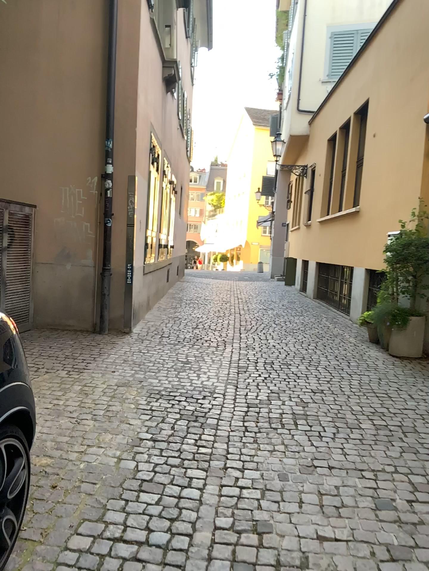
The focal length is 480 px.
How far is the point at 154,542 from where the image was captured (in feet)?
6.68

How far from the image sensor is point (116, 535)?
2.07m

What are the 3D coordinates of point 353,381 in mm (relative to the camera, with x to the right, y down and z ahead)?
(1358, 997, 4633)

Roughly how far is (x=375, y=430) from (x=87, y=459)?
6.59 ft

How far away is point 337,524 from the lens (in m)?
2.22

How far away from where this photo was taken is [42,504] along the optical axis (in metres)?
2.24

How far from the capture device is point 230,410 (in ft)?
12.2

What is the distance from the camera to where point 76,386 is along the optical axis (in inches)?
157

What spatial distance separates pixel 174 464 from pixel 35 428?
981 mm

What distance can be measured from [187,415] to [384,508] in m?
1.58

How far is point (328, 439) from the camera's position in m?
3.22

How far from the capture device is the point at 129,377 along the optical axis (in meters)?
4.45

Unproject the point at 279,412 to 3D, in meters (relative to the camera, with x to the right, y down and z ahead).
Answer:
(0.51, 1.04, 3.70)

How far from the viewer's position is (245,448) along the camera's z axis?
302 centimetres

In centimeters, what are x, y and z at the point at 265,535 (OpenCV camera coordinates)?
(23, 114, 212)
